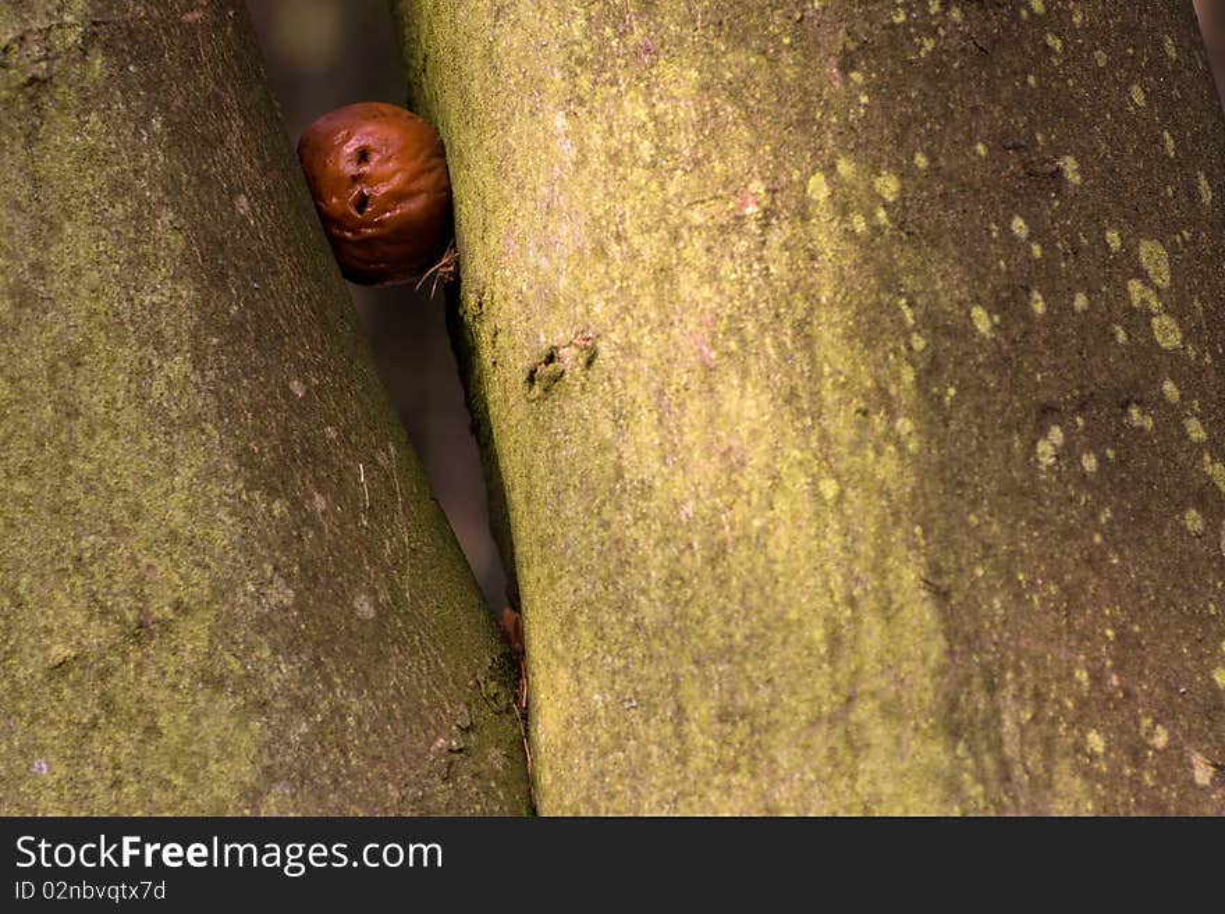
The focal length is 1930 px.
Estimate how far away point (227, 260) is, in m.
0.609
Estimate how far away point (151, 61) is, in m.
0.611
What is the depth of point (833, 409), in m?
0.572
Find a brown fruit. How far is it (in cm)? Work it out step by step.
Position in the image: (379, 191)
Edge pixels: (350, 105), (408, 280)
Apparent size = √((408 − 350)² + (280 − 105)²) = 184 px
Physical size ≈ 6.5 cm
Depth = focal length × physical size / apparent size = 1930 × 6.5 / 184 = 68.2 cm
